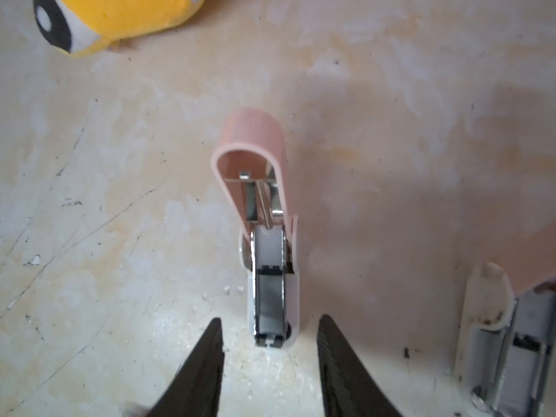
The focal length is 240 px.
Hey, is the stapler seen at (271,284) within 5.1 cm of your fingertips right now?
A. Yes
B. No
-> A.
